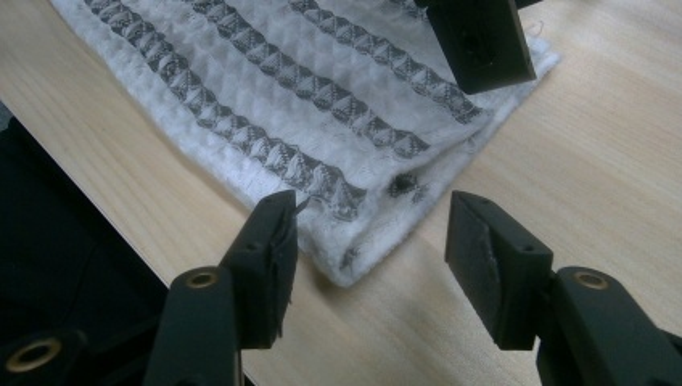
Query: Checking: how far is pixel <171, 168> from pixel <388, 153>, in centimeters? Return JSON.
Result: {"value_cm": 8.4}
Query: Depth reading at pixel <674, 195>, in centimeters? Return JSON.
Result: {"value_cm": 12.7}
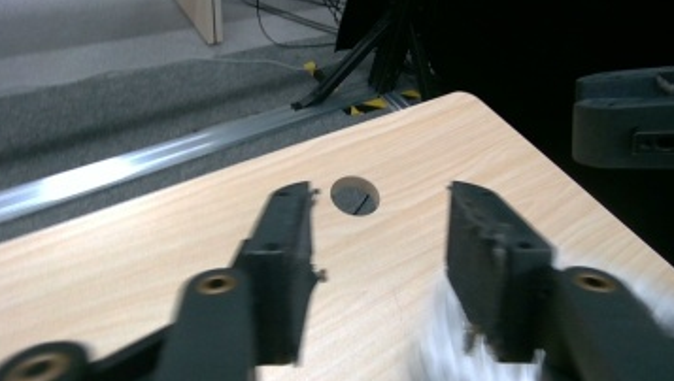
Query: Checking: how far is pixel <229, 146> from pixel <40, 285>, in centimeters? Return JSON.
Result: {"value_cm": 97.4}
Query: Depth reading at pixel <40, 285>, in centimeters? Return JSON.
Result: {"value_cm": 30.1}
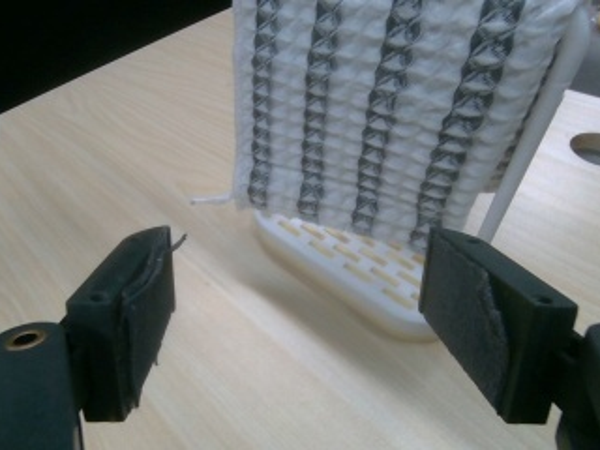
Query: Checking: how far is pixel <492, 173> from pixel <257, 263>, in centimeters? Return JSON.
Result: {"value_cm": 17.5}
Query: Depth reading at pixel <92, 87>, in centimeters? Return JSON.
Result: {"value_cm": 49.6}
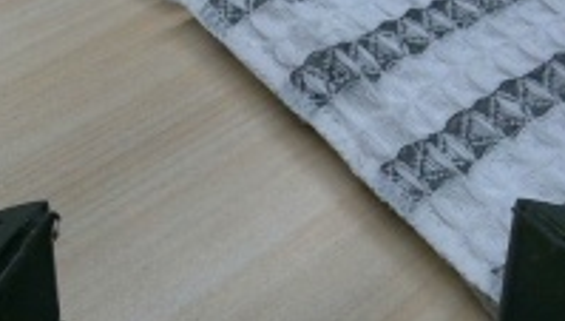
Query: Checking: how far is pixel <339, 149> from pixel <450, 200>, in centimeters? Return JSON.
Result: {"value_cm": 2.9}
Query: Depth reading at pixel <339, 149>, in centimeters? Return JSON.
Result: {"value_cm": 15.6}
